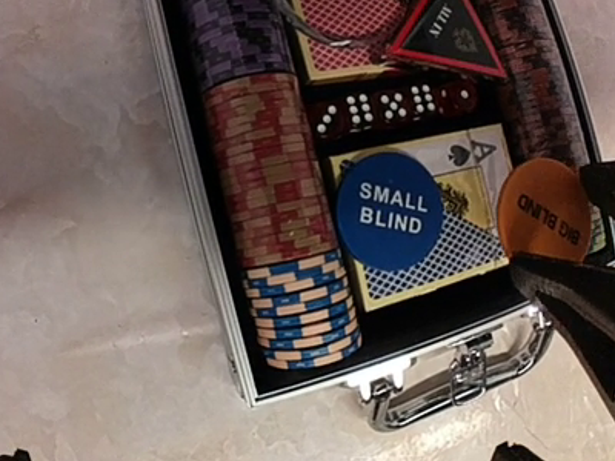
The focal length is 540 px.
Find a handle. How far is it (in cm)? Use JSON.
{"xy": [472, 375], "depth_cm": 23.1}
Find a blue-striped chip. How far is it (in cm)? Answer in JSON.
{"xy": [315, 363], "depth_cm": 18.9}
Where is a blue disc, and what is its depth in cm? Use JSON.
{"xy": [391, 203], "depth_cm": 21.5}
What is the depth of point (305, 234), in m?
0.19
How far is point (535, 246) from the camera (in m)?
0.19
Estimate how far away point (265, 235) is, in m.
0.19
